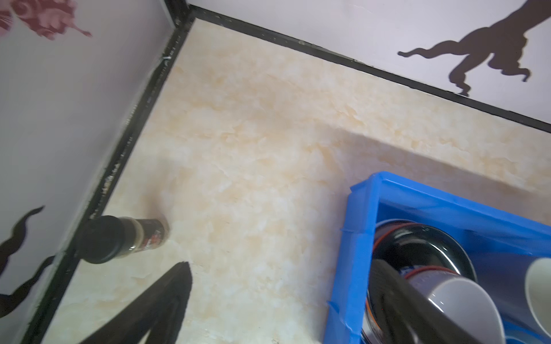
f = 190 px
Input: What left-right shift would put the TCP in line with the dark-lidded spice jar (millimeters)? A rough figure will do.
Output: left 158 mm
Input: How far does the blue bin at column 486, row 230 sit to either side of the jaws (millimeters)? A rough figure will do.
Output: right 329 mm
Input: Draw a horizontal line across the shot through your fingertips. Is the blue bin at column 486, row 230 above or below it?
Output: above
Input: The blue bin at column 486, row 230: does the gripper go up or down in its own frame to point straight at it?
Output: down
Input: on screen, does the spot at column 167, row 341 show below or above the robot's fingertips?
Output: below
